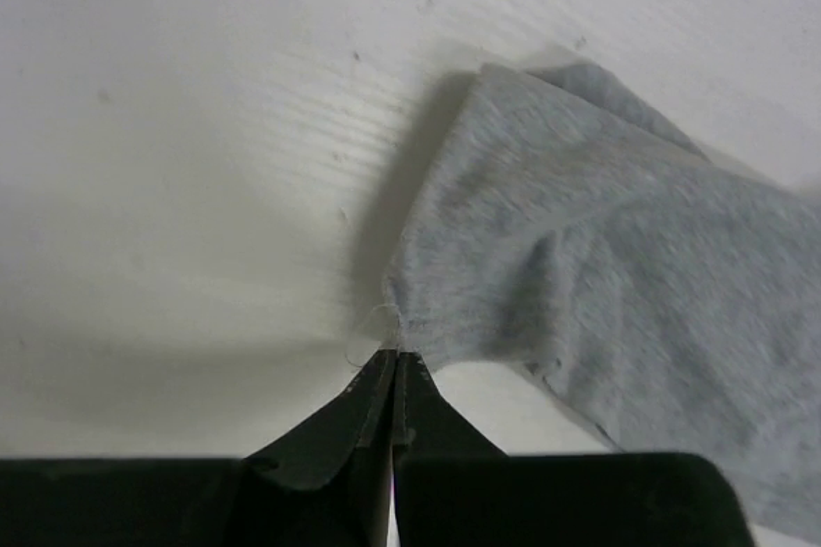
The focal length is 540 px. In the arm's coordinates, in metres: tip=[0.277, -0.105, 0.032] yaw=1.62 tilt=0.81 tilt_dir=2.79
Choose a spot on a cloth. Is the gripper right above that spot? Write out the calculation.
Cloth: pixel (675, 295)
Going straight down, the gripper lands at: (367, 345)
Offset right in the image ≈ 0.111 m
Offset up in the image ≈ 0.012 m
Image right, in the arm's axes = (cos(yaw), sin(yaw)) = (cos(1.62), sin(1.62)) = (-0.049, 0.999)
Image up, in the arm's axes = (-sin(yaw), cos(yaw)) = (-0.999, -0.049)
Move = offset right × image right + offset up × image up = 0.111 × (-0.049, 0.999) + 0.012 × (-0.999, -0.049) = (-0.017, 0.110) m
Goal = tip + move = (0.277, -0.105) + (-0.017, 0.110) = (0.260, 0.005) m
Length of the move = √((-0.017)² + 0.110²) = 0.111 m
Lined up (within 0.02 m)? 0.111 ≥ 0.02, so no
